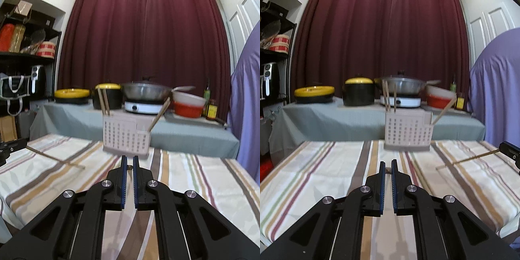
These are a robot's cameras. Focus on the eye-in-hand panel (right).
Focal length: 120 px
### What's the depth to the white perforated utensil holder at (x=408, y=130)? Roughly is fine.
44 centimeters.

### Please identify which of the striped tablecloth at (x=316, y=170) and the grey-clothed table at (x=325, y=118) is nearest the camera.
The striped tablecloth.

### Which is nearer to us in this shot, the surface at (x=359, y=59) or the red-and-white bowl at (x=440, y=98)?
The red-and-white bowl at (x=440, y=98).

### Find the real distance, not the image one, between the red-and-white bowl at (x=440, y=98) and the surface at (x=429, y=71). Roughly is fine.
49 centimeters.

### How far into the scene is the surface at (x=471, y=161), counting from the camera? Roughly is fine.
39 centimeters.

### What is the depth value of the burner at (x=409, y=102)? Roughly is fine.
66 centimeters.

